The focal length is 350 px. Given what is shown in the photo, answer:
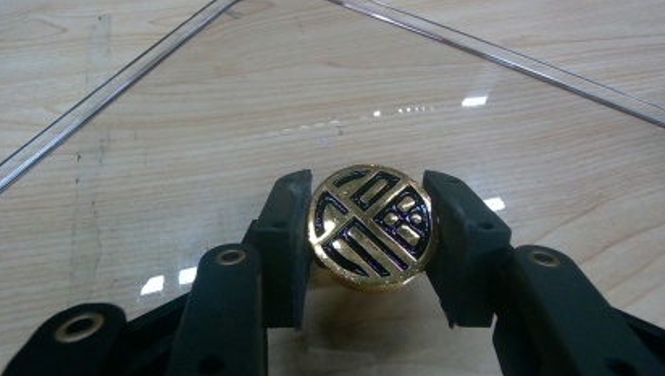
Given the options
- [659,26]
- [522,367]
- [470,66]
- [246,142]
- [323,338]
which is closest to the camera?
[522,367]

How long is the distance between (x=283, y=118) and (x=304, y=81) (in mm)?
23

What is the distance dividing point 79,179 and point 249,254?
0.094m

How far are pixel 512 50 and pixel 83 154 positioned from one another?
19.6 cm

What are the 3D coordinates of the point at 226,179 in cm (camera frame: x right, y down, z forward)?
(-3.9, -0.3, 12.8)

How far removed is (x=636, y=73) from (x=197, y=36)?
0.213 metres

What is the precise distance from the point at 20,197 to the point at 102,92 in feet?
0.172

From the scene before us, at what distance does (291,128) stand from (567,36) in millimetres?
154

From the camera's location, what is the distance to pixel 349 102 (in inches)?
5.91

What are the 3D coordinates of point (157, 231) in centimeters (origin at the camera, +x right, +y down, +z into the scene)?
(-5.9, 1.5, 11.7)

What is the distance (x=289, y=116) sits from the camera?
14.5 centimetres

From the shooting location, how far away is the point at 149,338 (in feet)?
0.210

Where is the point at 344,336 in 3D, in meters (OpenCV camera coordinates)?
(0.004, 0.044, 0.103)

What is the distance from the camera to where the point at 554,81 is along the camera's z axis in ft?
0.532

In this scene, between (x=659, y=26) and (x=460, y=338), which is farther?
(x=659, y=26)

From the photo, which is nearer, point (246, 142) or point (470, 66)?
point (246, 142)

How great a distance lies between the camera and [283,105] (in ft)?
0.485

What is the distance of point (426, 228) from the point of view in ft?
0.257

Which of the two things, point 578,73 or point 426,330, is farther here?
point 578,73

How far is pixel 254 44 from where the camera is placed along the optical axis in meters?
0.167

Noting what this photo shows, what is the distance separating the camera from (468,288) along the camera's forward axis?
75 mm

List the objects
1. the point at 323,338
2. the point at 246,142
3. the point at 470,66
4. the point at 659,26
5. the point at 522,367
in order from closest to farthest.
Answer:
the point at 522,367 → the point at 323,338 → the point at 246,142 → the point at 470,66 → the point at 659,26

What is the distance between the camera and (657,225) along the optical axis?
4.93 inches
